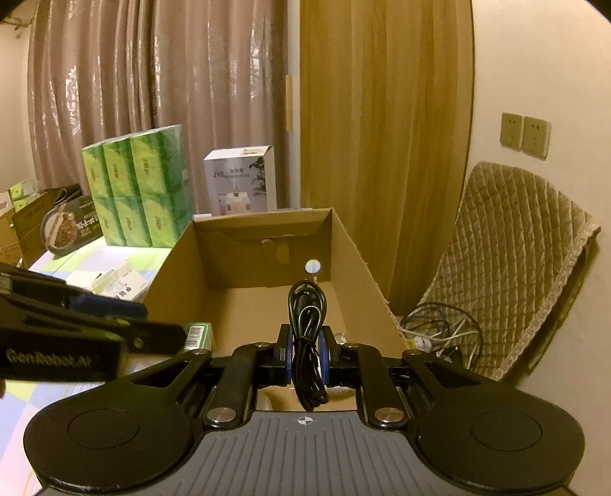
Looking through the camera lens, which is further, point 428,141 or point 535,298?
point 428,141

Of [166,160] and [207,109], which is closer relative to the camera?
[166,160]

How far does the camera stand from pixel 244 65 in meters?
1.178

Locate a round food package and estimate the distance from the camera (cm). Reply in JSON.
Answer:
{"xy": [69, 225], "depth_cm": 56.4}

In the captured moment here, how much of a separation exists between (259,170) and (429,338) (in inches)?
22.16

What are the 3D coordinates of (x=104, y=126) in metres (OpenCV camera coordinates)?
(-1.144, -0.796, 1.206)

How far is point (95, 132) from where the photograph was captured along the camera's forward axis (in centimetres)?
123.4

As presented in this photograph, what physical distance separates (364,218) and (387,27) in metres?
0.549

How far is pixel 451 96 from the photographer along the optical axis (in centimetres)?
61.6

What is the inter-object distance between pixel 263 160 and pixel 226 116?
101.8cm

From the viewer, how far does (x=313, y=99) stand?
2.021 feet

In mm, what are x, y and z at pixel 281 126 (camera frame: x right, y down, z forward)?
(-119, -731, 1381)

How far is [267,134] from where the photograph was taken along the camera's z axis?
1.364 m

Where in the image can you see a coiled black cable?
(306, 313)

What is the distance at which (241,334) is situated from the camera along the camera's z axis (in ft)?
1.223

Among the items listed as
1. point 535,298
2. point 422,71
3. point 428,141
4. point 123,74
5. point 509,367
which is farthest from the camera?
point 123,74

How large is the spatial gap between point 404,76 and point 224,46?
3.516 ft

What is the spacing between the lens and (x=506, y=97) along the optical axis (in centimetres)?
48.9

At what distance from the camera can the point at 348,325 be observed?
0.359 m
